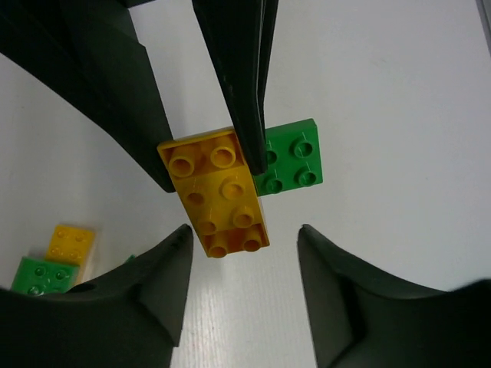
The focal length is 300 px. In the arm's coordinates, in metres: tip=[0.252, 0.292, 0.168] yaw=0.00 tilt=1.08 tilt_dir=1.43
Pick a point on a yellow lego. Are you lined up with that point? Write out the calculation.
Yellow lego: pixel (207, 166)
Where the gripper would land if it went straight down: (245, 233)
Offset right in the image ≈ -0.023 m
Offset up in the image ≈ 0.023 m
Image right, in the arm's axes = (cos(yaw), sin(yaw)) = (cos(0.00), sin(0.00)) = (1.000, 0.000)
Image up, in the arm's axes = (-sin(yaw), cos(yaw)) = (0.000, 1.000)
Move = offset right · image right + offset up · image up = -0.023 · (1.000, 0.000) + 0.023 · (0.000, 1.000) = (-0.023, 0.023) m
Target = tip + move = (0.252, 0.292) + (-0.023, 0.023) = (0.229, 0.315) m
Length of the move = √((-0.023)² + 0.023²) = 0.033 m
Lined up (within 0.02 m)? 0.033 ≥ 0.02, so no
